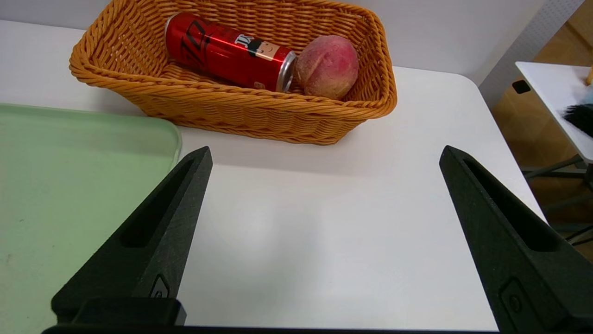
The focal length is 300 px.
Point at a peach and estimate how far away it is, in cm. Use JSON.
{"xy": [326, 68], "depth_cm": 32.3}
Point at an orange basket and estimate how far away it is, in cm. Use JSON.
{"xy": [120, 61], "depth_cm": 31.1}
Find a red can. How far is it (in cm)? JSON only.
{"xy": [221, 51], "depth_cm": 34.3}
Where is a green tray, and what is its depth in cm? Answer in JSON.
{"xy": [87, 160], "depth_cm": 30.4}
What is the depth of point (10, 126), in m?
0.316
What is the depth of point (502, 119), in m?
1.670
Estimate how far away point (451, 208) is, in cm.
33.3
